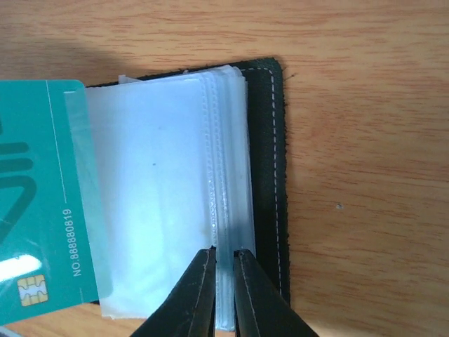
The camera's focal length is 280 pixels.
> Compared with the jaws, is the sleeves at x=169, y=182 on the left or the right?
Left
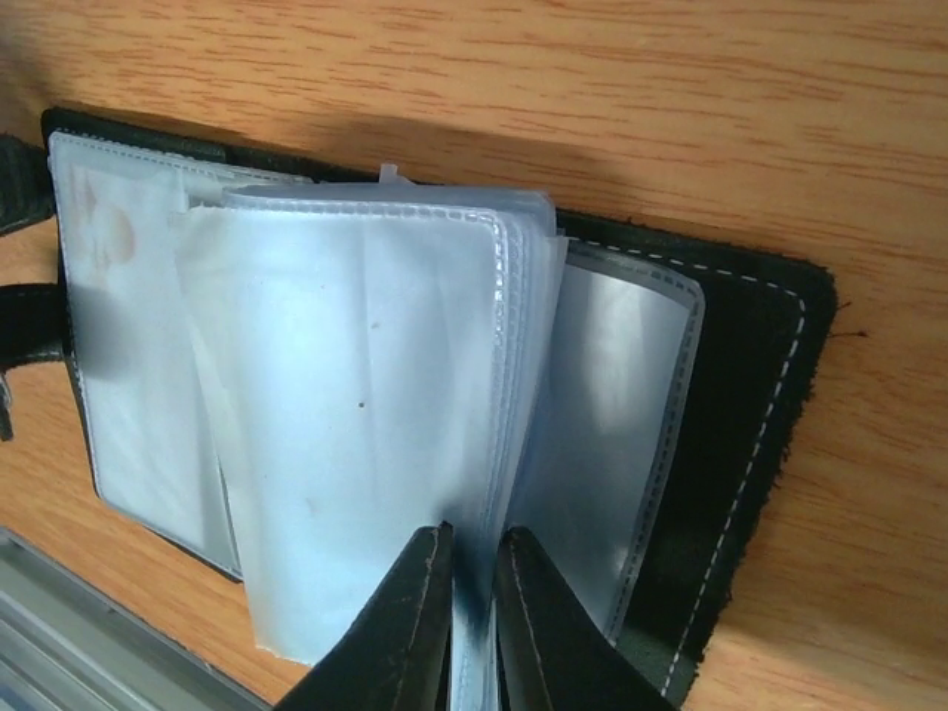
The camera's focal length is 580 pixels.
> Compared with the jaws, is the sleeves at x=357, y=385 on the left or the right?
Left
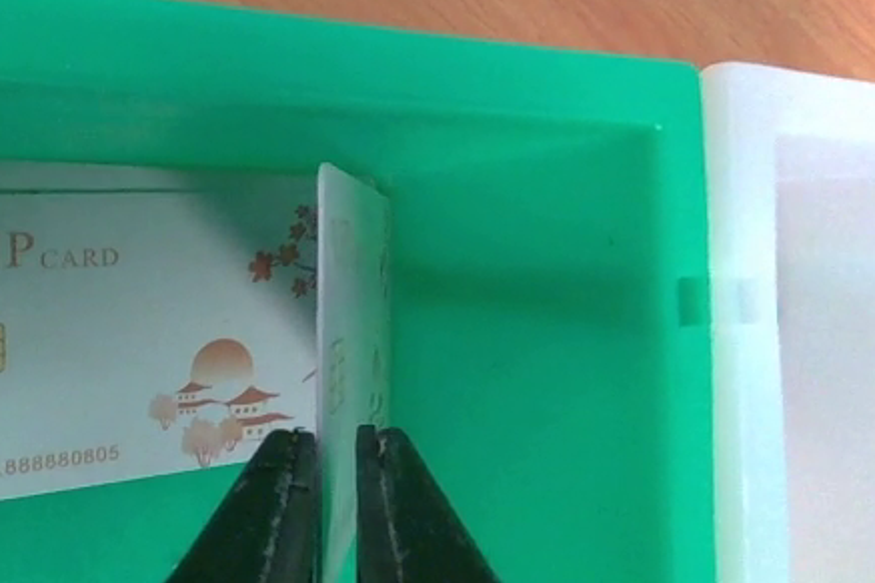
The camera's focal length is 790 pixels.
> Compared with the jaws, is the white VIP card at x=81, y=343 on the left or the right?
Left
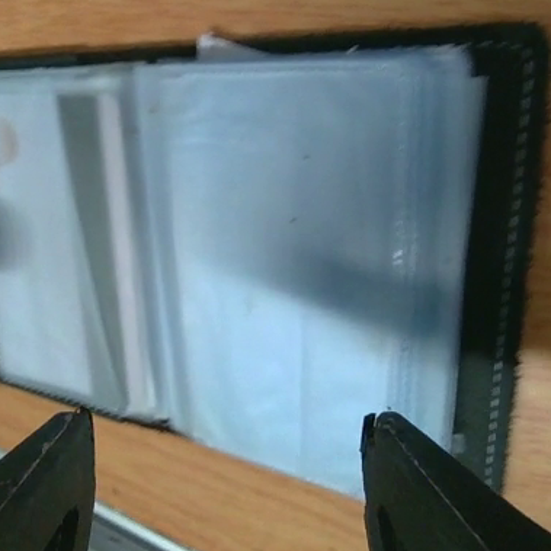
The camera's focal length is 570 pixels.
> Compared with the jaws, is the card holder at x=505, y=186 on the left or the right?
Right
